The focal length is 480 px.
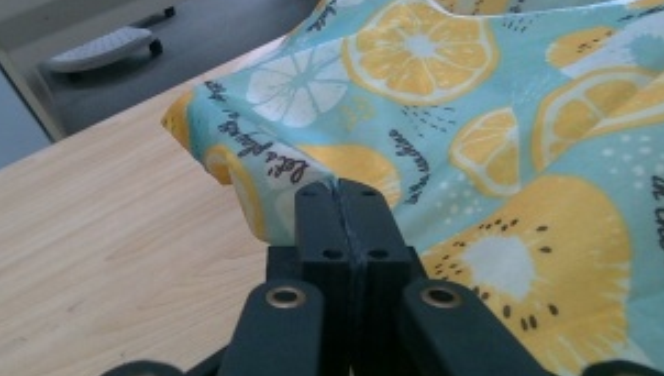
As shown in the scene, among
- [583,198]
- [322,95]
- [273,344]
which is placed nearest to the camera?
[273,344]

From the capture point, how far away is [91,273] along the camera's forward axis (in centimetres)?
31.6

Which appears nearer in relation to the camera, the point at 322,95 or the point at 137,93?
the point at 322,95

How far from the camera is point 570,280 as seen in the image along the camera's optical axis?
0.310ft

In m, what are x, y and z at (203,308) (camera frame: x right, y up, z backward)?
(-0.079, -0.074, -0.285)

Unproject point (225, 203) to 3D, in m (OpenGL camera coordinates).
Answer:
(-0.079, -0.011, -0.348)

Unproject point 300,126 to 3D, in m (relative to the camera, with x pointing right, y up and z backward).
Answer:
(-0.010, 0.018, -0.139)

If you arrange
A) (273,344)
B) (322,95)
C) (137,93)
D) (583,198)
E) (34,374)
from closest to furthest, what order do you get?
1. (273,344)
2. (583,198)
3. (322,95)
4. (34,374)
5. (137,93)

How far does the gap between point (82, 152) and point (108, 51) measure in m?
1.475

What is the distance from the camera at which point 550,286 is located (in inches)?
3.68

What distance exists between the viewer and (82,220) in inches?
13.95

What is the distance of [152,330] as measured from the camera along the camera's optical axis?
10.92 inches

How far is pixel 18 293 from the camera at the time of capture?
12.23 inches

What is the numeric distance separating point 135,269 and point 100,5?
1.179 m

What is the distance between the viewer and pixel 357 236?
8.5cm

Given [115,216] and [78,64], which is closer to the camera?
[115,216]

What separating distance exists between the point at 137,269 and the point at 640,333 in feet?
0.955

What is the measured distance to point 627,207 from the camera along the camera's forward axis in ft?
0.336

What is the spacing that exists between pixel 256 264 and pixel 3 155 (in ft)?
4.151

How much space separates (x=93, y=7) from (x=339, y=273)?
1.407 meters

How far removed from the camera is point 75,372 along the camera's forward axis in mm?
263

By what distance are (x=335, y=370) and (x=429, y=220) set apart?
4.5 centimetres

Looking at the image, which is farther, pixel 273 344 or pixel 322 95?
pixel 322 95
